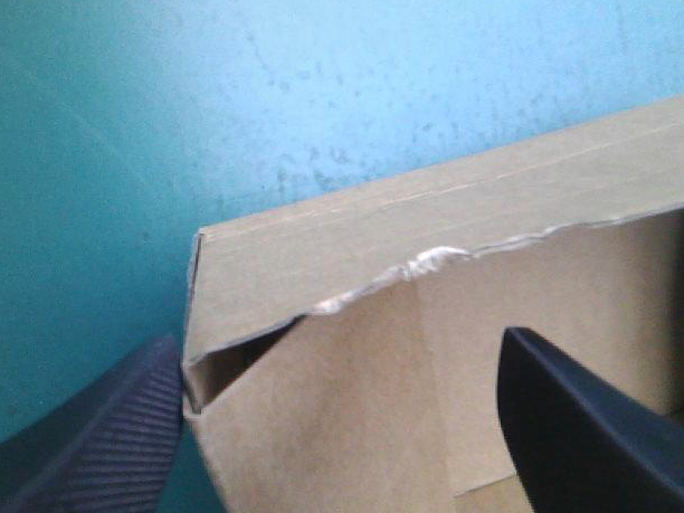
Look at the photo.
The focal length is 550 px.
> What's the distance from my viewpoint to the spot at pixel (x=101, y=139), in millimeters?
262 millimeters
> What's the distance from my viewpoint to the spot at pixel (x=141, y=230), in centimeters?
26.8 centimeters
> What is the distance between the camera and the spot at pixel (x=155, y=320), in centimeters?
27.2 centimeters
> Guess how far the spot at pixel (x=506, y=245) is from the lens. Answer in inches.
5.7 inches
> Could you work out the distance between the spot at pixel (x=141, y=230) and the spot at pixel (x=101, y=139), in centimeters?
4.7 centimeters
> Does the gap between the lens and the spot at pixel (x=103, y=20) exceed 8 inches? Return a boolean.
true
